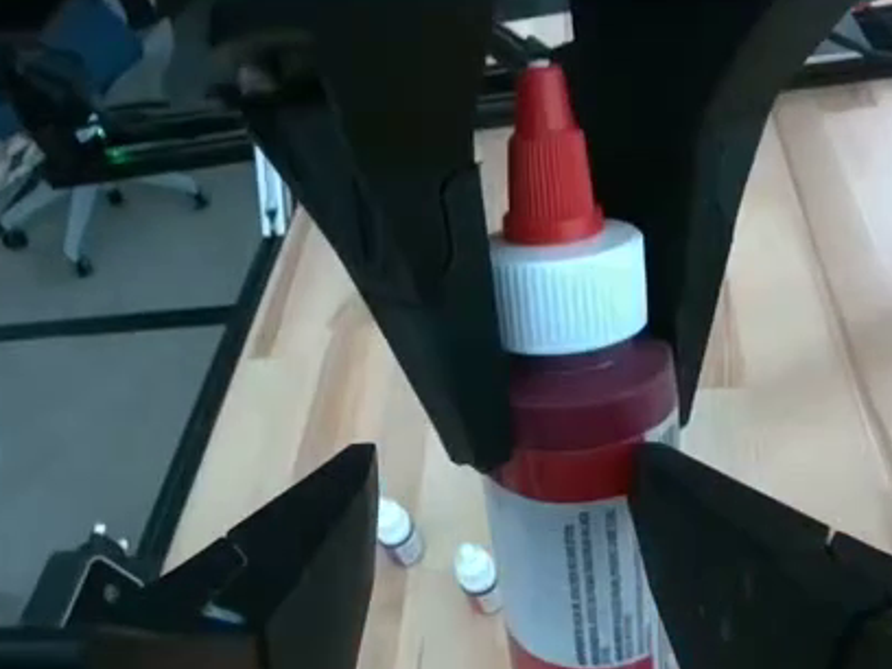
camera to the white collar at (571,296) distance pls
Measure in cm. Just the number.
10.4

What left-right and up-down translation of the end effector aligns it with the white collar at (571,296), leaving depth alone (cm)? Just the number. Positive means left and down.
(-0.7, -2.8)

